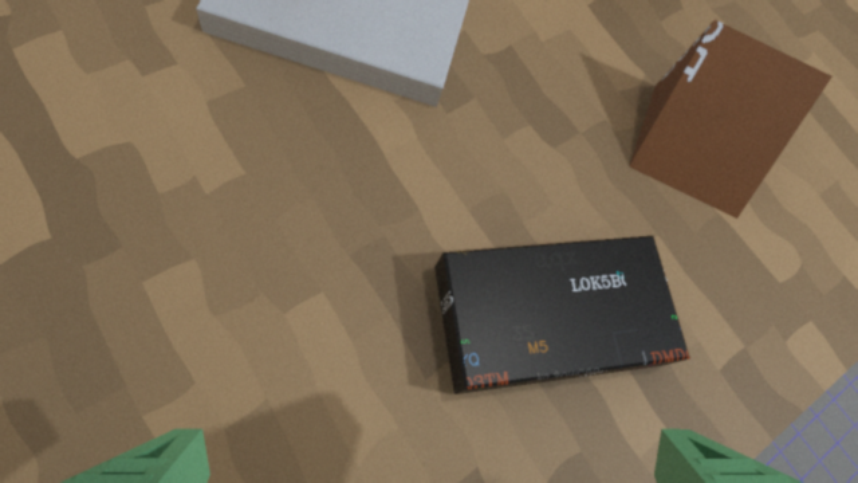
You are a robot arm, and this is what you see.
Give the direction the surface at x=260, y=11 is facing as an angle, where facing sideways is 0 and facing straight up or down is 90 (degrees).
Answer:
90 deg
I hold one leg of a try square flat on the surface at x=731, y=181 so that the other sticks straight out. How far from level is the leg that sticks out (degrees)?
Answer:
49 deg
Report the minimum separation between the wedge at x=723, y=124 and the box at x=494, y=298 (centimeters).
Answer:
3 cm
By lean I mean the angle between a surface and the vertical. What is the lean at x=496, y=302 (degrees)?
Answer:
90 deg
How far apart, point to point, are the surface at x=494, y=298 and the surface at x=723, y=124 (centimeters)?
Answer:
10 cm
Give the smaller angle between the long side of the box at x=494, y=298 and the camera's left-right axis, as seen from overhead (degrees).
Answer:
8 deg
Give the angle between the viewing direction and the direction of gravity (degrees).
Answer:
23 deg
